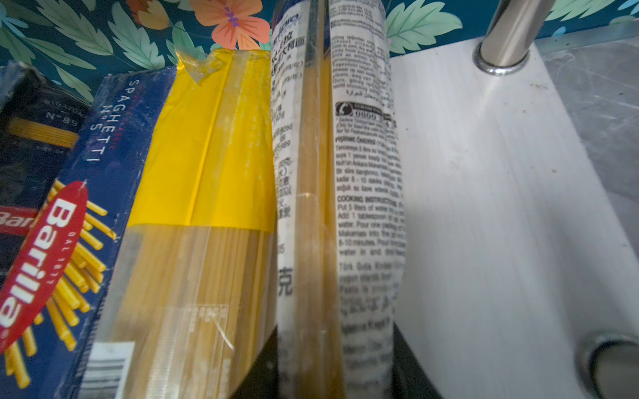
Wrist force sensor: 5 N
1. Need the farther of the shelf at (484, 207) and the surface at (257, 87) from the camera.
the surface at (257, 87)
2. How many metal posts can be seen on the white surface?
There are two metal posts in view, one at the top and one at the lower right.
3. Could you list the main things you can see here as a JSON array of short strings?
["blue Barilla spaghetti box", "dark box partly in view", "clear and yellow pack of spaghetti", "pack of pasta with printed cooking instructions", "white shelf", "metal posts", "floral patterned backdrop"]
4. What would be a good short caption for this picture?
Packs of spaghetti lined up on a white shelf in front of a floral backdrop.
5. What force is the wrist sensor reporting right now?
The wrist force sensor reads 5 N.
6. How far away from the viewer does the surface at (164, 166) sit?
around 12.1 centimeters
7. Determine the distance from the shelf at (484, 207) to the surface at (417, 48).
around 20.6 centimeters
